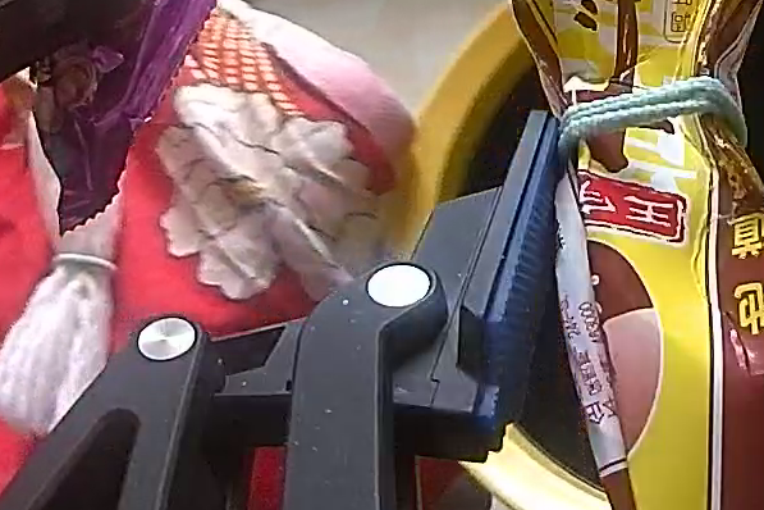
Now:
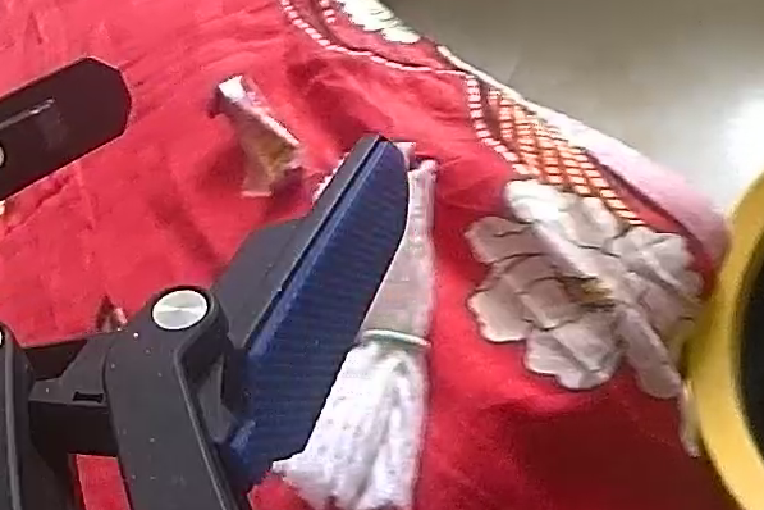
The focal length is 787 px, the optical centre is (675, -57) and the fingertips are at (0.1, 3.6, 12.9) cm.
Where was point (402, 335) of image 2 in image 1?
[85, 256]
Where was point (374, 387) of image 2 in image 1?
[56, 312]
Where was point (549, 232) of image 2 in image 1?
[208, 134]
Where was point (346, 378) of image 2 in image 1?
[35, 305]
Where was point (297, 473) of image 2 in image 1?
out of view
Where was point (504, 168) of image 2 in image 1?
[183, 76]
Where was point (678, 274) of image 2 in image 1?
[336, 165]
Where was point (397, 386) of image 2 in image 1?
[78, 309]
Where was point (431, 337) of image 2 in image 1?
[118, 258]
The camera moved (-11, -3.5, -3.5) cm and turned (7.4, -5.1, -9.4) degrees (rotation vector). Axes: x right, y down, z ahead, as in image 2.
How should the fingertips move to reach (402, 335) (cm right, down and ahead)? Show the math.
Same point in image 1: (85, 256)
Lens distortion: too large to triangulate
Depth ≈ 23.9 cm
Right of the camera ≈ -9.5 cm
Down from the camera ≈ 13.7 cm
From the fingertips = (right, down, depth) − fingertips = (-9.5, 13.7, 23.9) − (0.1, 3.6, 12.9) = (-9.6, 10.1, 11.0) cm
Would the fingertips close on that exact spot? no
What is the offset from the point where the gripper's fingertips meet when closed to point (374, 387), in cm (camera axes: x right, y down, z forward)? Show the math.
Same point in image 1: (56, 312)
Lens distortion: too large to triangulate
Depth ≈ 21.9 cm
Right of the camera ≈ -10.1 cm
Down from the camera ≈ 14.9 cm
From the fingertips = (right, down, depth) − fingertips = (-10.1, 14.9, 21.9) − (0.1, 3.6, 12.9) = (-10.2, 11.3, 9.0) cm
Would the fingertips close on that exact spot? no
